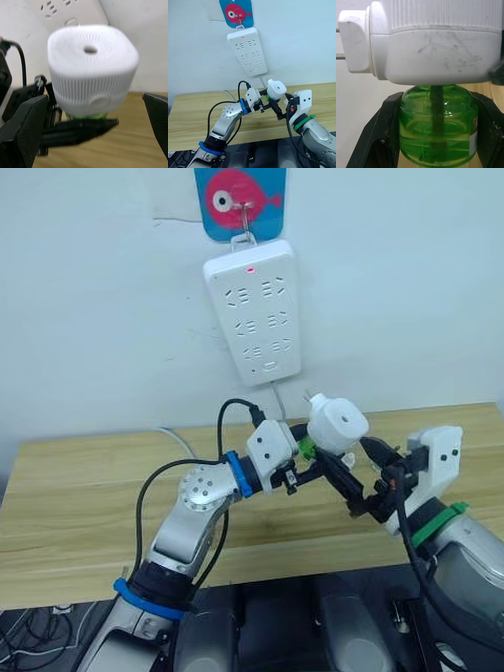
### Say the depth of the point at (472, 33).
52 mm

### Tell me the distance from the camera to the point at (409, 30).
52 mm

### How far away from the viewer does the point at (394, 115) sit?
68 mm

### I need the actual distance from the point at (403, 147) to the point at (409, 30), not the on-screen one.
57 mm

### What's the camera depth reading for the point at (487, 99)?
75 mm

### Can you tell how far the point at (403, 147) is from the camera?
72 mm

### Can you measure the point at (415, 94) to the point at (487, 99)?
40 mm

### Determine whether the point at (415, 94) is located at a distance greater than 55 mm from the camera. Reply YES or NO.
YES

